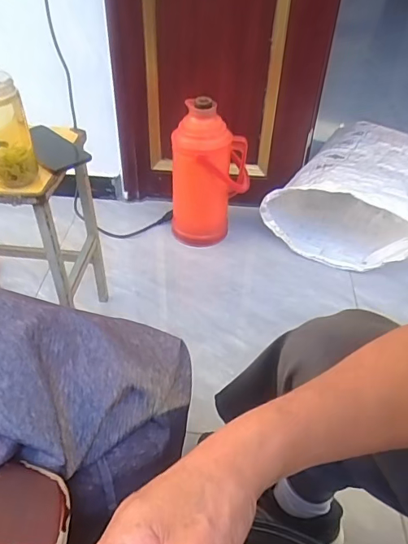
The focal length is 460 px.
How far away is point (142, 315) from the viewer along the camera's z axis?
43.50 inches

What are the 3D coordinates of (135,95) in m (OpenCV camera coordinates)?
(-0.178, -0.453, 1.211)

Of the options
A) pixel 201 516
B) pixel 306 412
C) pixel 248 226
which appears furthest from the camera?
pixel 248 226

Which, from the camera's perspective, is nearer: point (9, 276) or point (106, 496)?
point (106, 496)

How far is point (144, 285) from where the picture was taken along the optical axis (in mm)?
1200

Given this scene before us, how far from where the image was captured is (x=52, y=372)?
1.450ft

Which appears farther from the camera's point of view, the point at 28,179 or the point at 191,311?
the point at 191,311

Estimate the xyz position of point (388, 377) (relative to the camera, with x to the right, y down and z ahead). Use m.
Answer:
(0.125, 0.072, 0.316)

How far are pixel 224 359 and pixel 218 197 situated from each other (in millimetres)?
454

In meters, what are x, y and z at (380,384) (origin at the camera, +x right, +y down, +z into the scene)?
(0.118, 0.075, 0.312)

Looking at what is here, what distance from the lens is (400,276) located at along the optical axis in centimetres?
129.0

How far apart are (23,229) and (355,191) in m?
0.90

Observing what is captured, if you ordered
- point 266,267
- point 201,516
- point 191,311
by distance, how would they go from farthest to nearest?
point 266,267 > point 191,311 > point 201,516

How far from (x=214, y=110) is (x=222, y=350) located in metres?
0.58

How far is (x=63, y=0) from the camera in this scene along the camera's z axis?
1.03m

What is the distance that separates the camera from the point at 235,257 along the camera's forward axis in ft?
4.23

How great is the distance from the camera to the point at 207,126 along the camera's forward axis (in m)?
1.13

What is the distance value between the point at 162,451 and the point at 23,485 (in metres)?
0.16

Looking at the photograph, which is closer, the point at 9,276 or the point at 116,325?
the point at 116,325

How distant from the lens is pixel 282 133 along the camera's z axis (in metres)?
1.45

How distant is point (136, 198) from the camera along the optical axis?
147.1 cm

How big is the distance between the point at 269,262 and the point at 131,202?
49.1 centimetres

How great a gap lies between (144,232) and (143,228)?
0.061 feet
